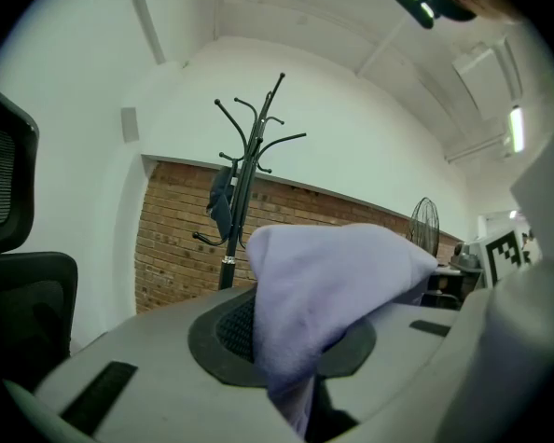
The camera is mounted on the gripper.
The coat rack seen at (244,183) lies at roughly 19.0 inches from the camera.
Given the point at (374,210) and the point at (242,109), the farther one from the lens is the point at (374,210).
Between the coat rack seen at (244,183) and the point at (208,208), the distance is 6.5 inches.
